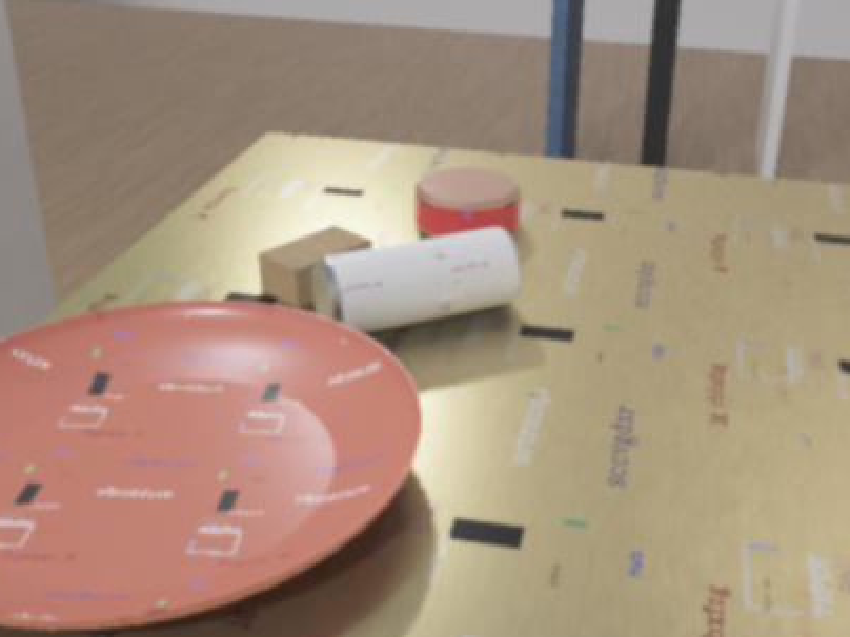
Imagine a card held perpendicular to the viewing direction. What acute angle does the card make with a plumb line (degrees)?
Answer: 28
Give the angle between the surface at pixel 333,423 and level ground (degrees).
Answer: 18
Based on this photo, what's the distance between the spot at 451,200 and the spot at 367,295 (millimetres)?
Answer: 171
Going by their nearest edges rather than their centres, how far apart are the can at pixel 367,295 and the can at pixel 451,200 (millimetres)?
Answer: 66
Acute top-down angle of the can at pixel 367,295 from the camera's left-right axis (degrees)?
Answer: 23
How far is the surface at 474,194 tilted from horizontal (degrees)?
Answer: 2
